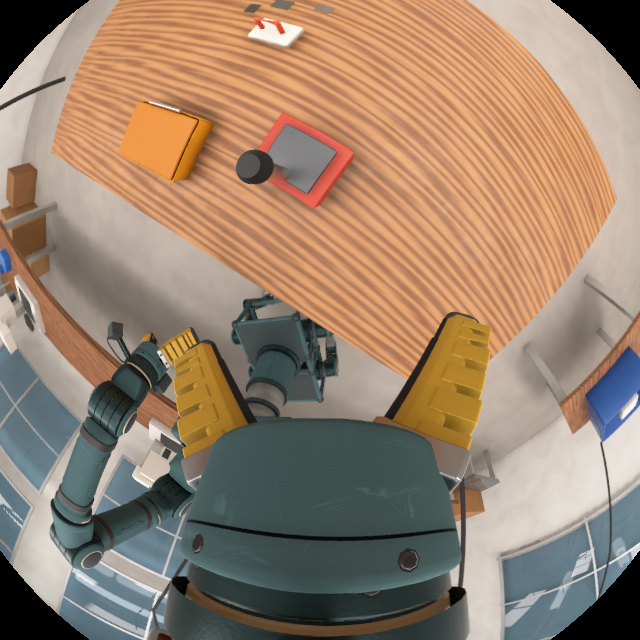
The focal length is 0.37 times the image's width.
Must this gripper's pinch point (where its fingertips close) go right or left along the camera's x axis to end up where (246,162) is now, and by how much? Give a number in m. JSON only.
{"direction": "left", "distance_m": 0.071}

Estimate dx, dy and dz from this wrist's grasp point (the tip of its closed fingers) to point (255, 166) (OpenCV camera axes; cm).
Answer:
(-6.3, -15.5, 6.2)

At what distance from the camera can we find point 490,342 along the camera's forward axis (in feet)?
1.718

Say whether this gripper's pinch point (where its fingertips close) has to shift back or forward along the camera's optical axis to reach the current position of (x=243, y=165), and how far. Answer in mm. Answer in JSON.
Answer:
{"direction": "forward", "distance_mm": 62}

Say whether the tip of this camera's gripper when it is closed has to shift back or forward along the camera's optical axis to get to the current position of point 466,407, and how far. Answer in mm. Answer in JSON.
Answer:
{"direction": "back", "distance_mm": 62}

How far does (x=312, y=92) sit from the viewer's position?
0.961ft

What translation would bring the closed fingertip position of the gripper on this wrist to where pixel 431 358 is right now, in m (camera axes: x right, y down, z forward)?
(0.036, -0.002, -0.039)

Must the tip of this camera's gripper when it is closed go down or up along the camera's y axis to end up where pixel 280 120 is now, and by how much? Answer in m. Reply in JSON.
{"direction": "up", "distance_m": 0.315}

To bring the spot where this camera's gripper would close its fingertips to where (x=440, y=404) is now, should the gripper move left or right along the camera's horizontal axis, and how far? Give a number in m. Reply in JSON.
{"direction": "right", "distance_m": 0.030}

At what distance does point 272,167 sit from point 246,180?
29 mm

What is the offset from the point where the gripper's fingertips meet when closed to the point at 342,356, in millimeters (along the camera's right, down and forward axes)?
(147, 229, 1462)

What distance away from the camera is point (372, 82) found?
0.269m

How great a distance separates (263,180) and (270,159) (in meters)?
0.022

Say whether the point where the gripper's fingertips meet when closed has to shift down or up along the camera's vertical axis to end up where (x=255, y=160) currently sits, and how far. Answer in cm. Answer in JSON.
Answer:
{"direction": "up", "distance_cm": 16.1}

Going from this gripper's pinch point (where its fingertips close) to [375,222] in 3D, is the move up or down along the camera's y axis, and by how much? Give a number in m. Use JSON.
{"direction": "up", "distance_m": 0.202}

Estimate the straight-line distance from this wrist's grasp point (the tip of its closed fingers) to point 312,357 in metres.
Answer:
0.942

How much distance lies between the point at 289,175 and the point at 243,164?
133 millimetres

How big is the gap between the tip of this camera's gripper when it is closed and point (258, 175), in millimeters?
177

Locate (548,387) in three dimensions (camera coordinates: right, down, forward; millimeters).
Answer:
(2230, 659, 1484)

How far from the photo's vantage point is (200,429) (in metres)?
0.064
